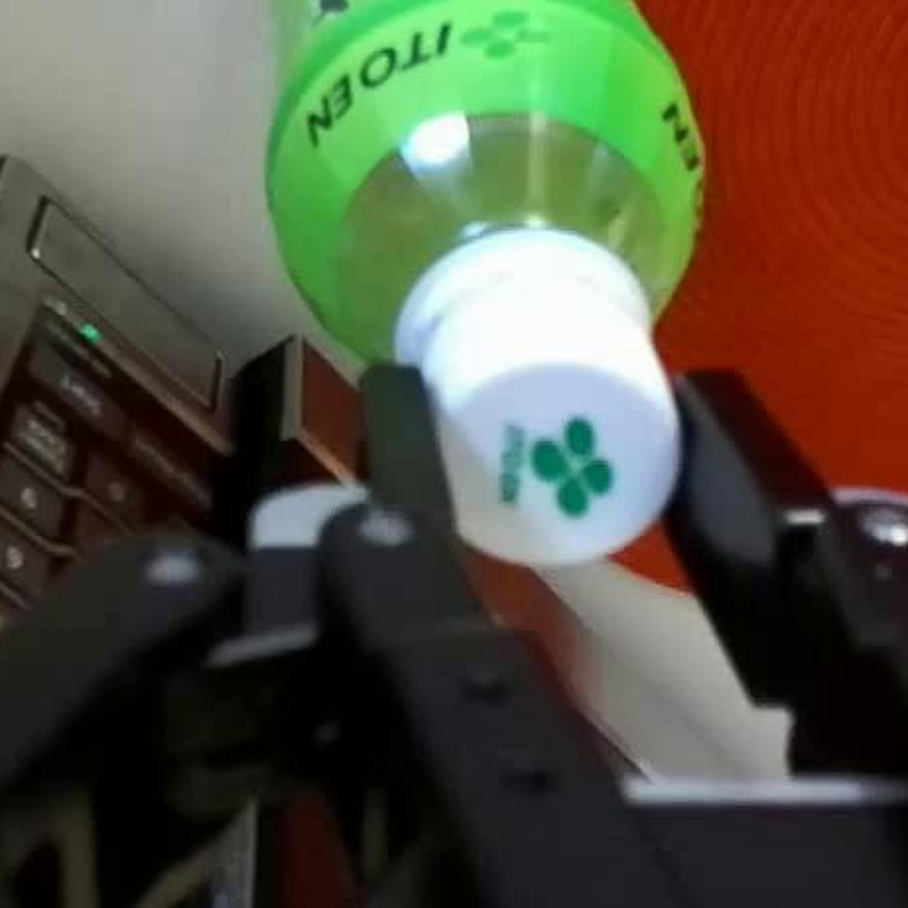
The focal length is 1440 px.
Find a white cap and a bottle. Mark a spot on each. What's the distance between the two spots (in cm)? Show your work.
White cap: at (524, 316), depth: about 16.4 cm
Bottle: at (481, 138), depth: about 18.5 cm
Offset in the image plane: about 2.3 cm
Depth offset = 18.5 - 16.4 = 2.1 cm
Total distance = sqrt(offset in the image plane^2 + depth offset^2) = sqrt(2.3^2 + 2.1^2) = 3.1 cm
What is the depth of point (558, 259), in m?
0.175
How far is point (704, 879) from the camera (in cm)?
8.9
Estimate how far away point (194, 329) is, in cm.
38.8
